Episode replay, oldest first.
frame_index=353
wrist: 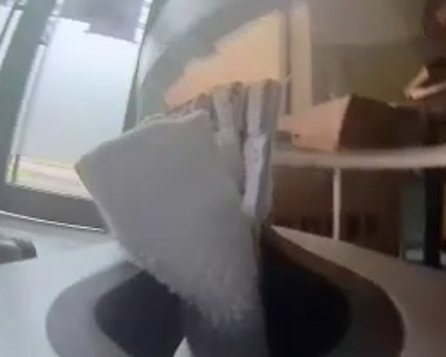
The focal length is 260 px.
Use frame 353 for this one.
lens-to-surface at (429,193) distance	84 cm
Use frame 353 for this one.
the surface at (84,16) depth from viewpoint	128 cm
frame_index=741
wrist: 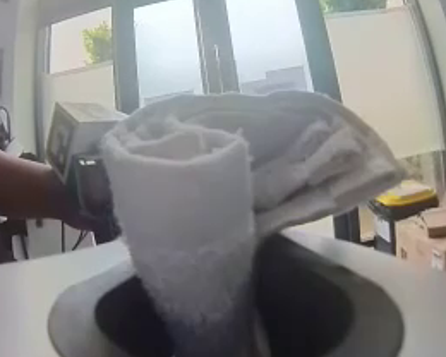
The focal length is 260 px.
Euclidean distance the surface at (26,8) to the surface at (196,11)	173 cm
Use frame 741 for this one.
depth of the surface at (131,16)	188 cm
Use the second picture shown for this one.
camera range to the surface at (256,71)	183 cm
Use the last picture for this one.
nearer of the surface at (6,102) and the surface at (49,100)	The surface at (6,102)
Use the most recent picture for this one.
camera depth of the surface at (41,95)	211 cm
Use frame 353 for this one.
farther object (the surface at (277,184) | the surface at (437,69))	The surface at (437,69)
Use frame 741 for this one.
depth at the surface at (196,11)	179 cm
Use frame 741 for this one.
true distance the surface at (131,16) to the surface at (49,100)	113 cm
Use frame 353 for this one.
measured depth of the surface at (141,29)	142 cm
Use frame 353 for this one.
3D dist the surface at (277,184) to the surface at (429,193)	68 cm
